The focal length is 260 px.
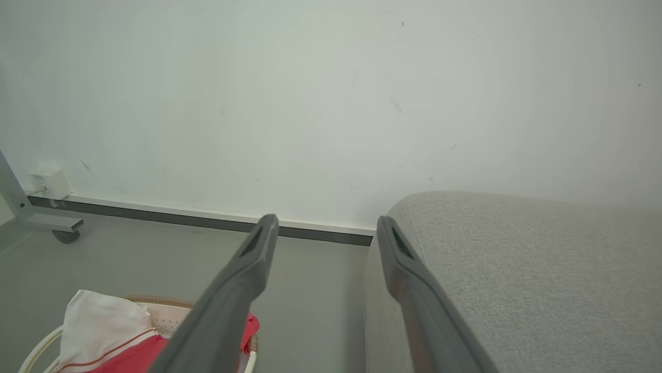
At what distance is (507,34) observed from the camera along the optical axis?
0.500m

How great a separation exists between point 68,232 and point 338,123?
0.843 m

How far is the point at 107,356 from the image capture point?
39.4cm

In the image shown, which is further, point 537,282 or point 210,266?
point 210,266

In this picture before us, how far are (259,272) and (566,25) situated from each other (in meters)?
0.747

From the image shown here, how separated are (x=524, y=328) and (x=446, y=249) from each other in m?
0.117

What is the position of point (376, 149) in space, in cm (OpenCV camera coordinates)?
(12.1, -14.7, 65.9)

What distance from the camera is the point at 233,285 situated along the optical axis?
0.250 feet

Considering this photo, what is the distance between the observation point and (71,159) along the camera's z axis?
2.482ft

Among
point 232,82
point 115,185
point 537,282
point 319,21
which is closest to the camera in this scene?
point 537,282

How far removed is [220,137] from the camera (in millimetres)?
678

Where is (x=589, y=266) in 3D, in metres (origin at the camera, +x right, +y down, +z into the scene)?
(0.291, 0.067, 0.268)

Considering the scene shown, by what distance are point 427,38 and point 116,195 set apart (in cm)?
100.7

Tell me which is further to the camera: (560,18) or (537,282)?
(560,18)

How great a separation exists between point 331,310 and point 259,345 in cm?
18.3

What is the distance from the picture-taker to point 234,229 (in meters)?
0.838

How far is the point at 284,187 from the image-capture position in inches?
29.30

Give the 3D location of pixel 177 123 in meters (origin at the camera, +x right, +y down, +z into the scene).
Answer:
(-0.407, -0.221, 0.668)

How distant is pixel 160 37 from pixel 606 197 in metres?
1.222

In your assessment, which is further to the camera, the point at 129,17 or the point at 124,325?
the point at 129,17

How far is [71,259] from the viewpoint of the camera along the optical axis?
68.2 cm

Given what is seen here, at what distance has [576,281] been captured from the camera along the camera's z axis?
25.0cm

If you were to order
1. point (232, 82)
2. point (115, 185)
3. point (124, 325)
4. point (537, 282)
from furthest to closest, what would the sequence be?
point (115, 185) > point (232, 82) > point (124, 325) > point (537, 282)
